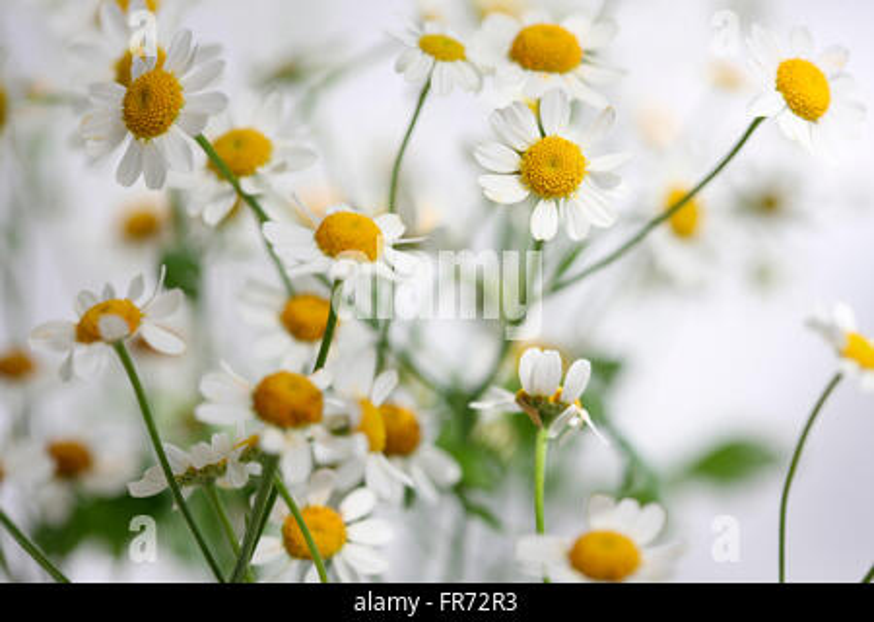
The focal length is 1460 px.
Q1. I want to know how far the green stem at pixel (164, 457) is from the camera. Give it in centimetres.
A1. 17

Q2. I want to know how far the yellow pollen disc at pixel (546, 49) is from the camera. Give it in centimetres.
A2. 20

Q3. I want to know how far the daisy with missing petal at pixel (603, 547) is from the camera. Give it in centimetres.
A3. 17

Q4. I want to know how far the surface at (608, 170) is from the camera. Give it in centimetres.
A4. 19

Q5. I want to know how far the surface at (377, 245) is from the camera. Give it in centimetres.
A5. 18

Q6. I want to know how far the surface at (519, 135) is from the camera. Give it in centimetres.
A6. 19

